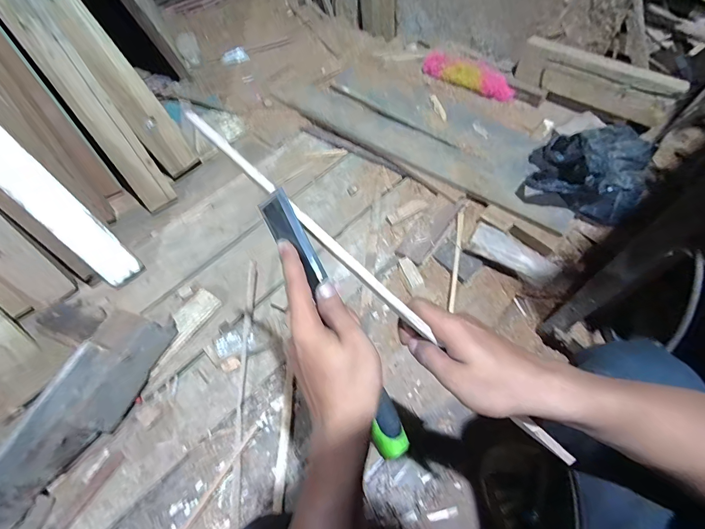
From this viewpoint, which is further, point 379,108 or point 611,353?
point 379,108

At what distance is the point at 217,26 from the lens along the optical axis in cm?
148.4

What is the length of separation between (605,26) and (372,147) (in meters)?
0.674

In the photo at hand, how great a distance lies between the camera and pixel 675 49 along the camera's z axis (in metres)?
0.976

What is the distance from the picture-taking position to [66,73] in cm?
81.4

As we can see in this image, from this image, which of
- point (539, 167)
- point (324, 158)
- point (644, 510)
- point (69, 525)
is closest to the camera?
point (644, 510)

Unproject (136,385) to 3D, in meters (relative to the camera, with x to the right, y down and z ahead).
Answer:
(-0.437, 0.244, 0.733)

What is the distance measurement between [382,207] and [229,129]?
1.967 feet

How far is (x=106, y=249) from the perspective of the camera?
870 mm

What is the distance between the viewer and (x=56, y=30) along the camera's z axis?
78.7 centimetres

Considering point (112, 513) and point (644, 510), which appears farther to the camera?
point (112, 513)

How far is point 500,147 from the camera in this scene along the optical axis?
100.5 cm

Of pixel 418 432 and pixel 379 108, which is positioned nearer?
pixel 418 432

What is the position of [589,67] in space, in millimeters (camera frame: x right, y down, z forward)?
(639, -531, 978)

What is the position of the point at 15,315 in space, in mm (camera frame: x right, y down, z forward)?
(-765, 116, 825)

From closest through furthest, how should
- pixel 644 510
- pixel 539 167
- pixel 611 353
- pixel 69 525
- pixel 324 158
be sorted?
1. pixel 644 510
2. pixel 611 353
3. pixel 69 525
4. pixel 539 167
5. pixel 324 158

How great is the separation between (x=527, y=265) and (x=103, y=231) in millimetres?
1000

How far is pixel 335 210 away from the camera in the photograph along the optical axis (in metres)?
1.016

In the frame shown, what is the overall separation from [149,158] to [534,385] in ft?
3.445

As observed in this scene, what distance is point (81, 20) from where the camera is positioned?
2.691 ft

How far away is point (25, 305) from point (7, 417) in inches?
9.50

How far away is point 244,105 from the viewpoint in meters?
1.245

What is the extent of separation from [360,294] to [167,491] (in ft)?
1.785
